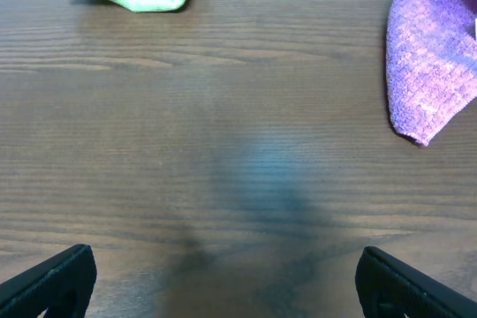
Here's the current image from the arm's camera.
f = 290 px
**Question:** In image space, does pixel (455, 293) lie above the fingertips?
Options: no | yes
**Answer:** no

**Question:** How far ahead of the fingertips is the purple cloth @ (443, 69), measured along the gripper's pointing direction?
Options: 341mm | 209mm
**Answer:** 209mm

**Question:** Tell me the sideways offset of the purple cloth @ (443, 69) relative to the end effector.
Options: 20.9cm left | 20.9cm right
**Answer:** 20.9cm right

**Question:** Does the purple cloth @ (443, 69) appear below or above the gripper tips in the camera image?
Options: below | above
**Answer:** above

